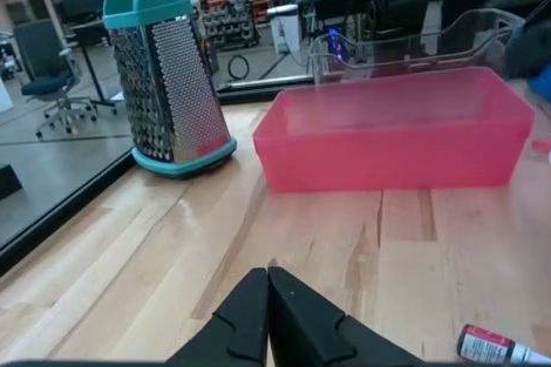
1. Assuming the red squeeze bottle at pixel x=483, y=346 stays put, should the pink tray at pixel x=429, y=129 be carried down or up in the picture to reach it?
1: down 2: up
1
2. Which sideways direction is toward the pink tray at pixel x=429, y=129 for the gripper, left or right?
1: right 2: left
1
3. To line up with the red squeeze bottle at pixel x=483, y=346, does the gripper go right or left?
1: right 2: left
1
4. Thinking about the pink tray at pixel x=429, y=129, would the red squeeze bottle at pixel x=483, y=346 need to go farther away from the camera or closer to the camera to end up in the same spot?
1: closer 2: farther
2
